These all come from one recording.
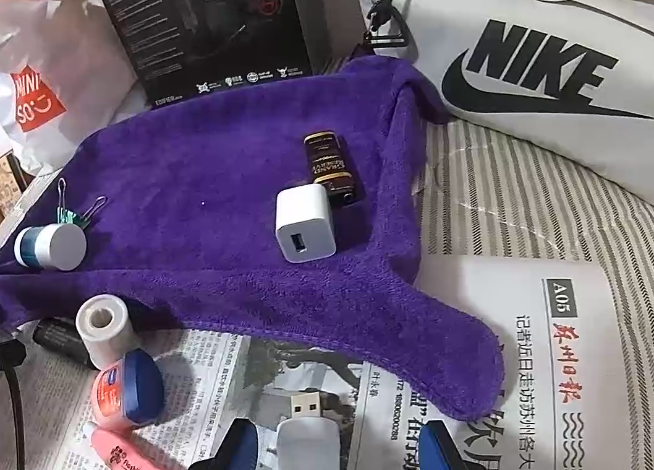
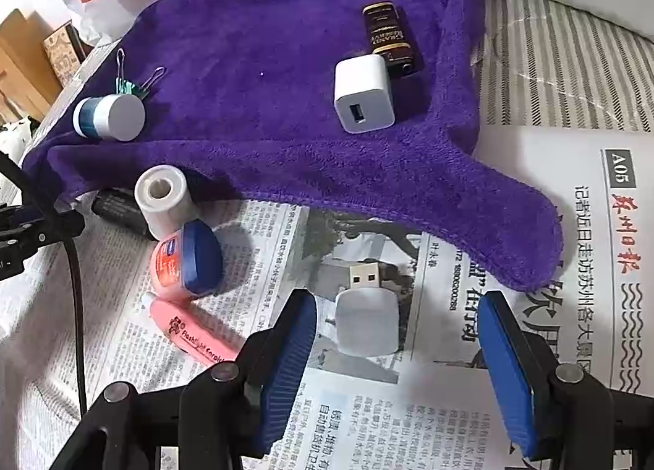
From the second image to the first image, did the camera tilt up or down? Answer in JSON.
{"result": "up"}
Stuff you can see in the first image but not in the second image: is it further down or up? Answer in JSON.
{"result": "up"}
